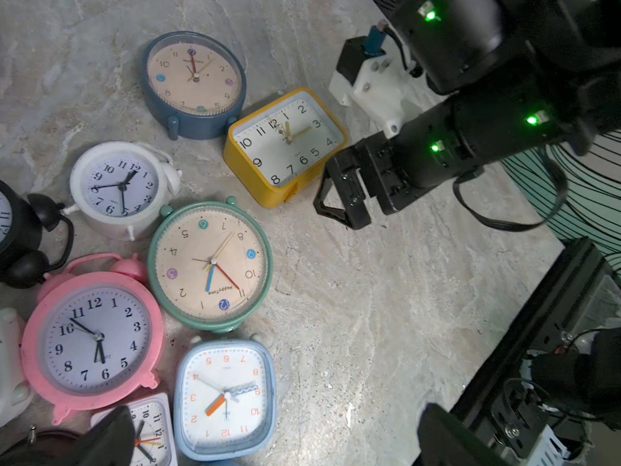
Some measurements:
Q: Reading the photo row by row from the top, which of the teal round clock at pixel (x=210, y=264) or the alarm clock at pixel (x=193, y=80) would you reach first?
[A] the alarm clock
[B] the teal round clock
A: A
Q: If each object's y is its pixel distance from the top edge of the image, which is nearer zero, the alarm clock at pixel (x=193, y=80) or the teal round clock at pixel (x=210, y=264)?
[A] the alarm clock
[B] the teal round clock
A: A
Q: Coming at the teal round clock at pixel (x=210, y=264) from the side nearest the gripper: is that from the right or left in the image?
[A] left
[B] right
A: B
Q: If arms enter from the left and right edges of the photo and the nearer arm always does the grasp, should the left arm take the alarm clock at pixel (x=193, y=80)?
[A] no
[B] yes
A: B
